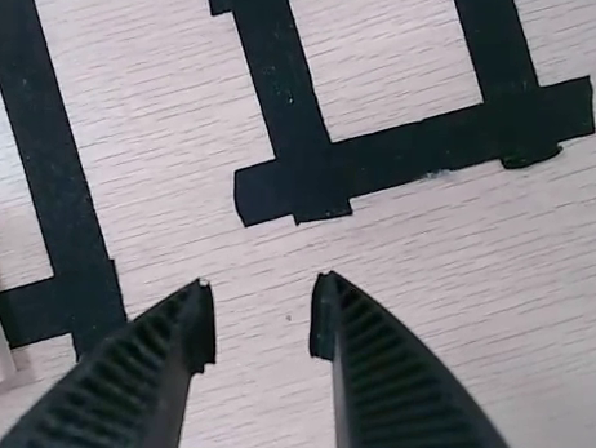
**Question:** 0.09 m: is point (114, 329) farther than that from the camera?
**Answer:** yes

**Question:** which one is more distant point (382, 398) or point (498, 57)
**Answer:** point (498, 57)

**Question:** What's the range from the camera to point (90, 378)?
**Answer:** approx. 0.097 m

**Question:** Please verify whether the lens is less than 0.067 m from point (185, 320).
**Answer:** no

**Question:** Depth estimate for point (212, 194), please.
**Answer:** approx. 0.187 m

